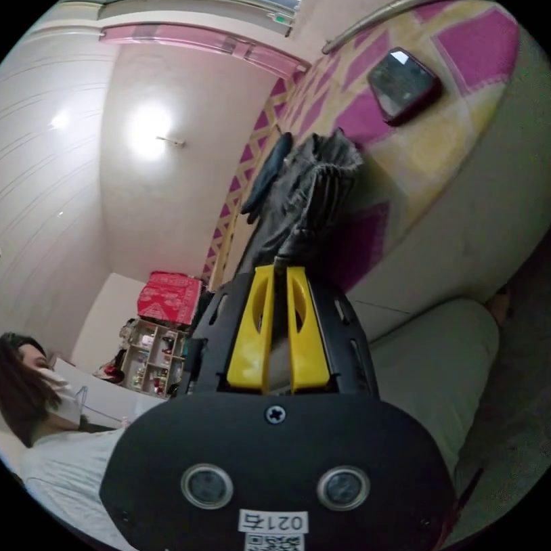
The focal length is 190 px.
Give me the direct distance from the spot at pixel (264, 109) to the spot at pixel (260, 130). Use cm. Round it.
Around 24 cm

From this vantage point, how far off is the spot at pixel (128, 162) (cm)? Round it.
Around 171 cm

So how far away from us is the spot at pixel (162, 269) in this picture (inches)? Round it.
Around 124 in

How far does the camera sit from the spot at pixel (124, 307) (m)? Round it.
Around 2.87 m

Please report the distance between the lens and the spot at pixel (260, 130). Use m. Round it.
Around 1.67 m

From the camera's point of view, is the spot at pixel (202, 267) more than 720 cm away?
No

